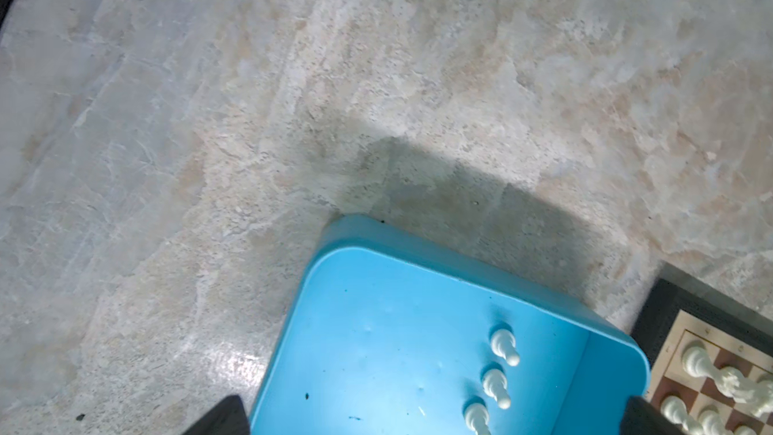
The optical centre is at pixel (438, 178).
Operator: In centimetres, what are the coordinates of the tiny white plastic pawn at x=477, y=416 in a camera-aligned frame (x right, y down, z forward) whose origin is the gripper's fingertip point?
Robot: [2.8, 7.9, 14.8]
